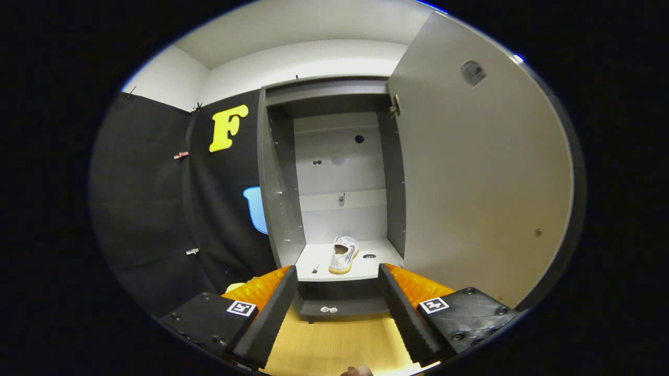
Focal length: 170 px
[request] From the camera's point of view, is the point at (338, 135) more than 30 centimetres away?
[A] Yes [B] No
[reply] [A]
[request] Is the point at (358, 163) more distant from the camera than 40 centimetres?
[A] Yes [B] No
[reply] [A]
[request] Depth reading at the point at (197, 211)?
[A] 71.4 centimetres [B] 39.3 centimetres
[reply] [A]
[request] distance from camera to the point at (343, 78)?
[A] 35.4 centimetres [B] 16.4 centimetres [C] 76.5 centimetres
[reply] [A]
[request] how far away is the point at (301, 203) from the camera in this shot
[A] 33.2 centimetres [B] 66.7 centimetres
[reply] [B]
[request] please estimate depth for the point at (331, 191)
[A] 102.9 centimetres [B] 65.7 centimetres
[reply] [B]
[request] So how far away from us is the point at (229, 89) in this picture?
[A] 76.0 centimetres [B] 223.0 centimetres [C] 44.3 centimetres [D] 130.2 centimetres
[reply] [A]
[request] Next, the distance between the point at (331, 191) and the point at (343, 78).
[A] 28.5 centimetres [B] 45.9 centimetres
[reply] [B]
